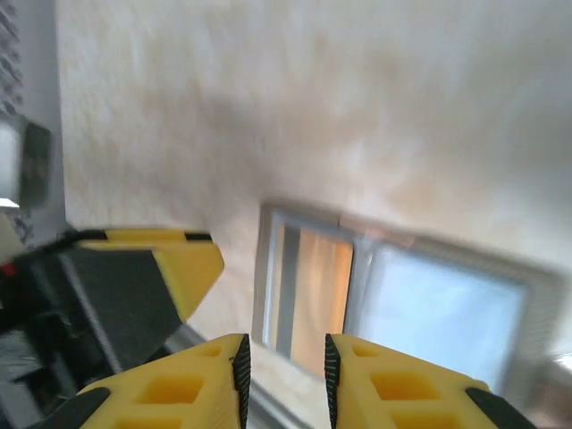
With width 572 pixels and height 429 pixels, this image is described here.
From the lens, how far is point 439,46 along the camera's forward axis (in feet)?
0.497

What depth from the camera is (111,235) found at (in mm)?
201

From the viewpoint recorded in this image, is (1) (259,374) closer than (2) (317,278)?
No

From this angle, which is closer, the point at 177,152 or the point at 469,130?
the point at 469,130

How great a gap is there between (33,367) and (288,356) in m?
0.147

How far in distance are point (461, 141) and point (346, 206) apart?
0.066 m

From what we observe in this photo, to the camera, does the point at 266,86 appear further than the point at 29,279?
Yes

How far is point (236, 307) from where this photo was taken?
0.274m

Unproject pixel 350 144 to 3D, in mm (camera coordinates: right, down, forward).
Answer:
(34, -39, 187)

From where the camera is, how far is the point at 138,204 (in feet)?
1.209

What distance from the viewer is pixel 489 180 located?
0.145 metres

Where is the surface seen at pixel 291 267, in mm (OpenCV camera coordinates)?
(4, 31, 225)

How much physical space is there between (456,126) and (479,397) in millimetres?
121

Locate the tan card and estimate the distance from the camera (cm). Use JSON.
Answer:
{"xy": [322, 286], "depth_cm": 20.7}

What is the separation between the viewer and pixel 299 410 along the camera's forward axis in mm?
239

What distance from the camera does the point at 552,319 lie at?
134mm

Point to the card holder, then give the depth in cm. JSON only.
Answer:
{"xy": [447, 313], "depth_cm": 16.0}

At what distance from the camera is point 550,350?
0.136 metres

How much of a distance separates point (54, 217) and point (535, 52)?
674mm
